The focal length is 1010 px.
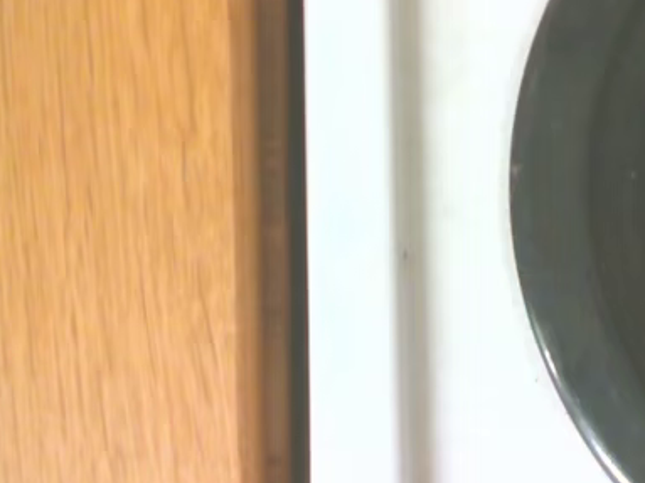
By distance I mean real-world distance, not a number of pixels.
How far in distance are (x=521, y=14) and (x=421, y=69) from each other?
2.5cm

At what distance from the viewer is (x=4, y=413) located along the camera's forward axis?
0.729ft

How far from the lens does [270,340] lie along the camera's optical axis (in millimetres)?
221

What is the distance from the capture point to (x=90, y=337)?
0.221 metres

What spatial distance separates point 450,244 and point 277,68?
0.054 m

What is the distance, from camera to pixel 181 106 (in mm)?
220

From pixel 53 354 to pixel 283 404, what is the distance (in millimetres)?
50

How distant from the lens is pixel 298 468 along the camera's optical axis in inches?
8.74

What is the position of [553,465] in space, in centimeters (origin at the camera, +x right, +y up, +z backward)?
(4.9, -4.8, -21.3)

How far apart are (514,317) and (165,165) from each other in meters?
0.082

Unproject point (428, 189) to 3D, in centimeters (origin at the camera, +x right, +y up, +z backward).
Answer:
(2.3, 1.1, -21.6)

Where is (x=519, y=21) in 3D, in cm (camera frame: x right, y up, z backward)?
(4.3, 4.8, -21.5)

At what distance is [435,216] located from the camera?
0.216m

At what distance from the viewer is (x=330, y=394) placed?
0.216 metres

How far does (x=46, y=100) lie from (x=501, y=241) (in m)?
0.102

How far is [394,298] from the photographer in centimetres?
21.6

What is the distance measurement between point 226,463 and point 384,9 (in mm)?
103

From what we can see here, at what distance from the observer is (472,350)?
0.215m
